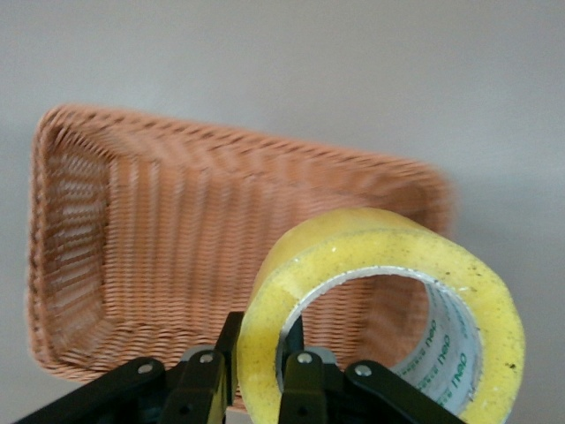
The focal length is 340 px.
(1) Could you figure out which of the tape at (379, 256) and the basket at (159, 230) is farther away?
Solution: the basket
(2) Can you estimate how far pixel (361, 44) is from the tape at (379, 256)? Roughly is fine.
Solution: ~10 inches
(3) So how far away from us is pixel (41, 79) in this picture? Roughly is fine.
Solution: ~13 inches
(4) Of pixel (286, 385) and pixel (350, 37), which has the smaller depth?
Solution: pixel (286, 385)
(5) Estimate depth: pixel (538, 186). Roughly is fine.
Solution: ~13 inches
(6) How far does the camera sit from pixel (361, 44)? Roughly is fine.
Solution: ~12 inches
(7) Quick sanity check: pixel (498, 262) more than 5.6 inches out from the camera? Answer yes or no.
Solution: yes
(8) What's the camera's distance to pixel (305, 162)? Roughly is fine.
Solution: ~11 inches
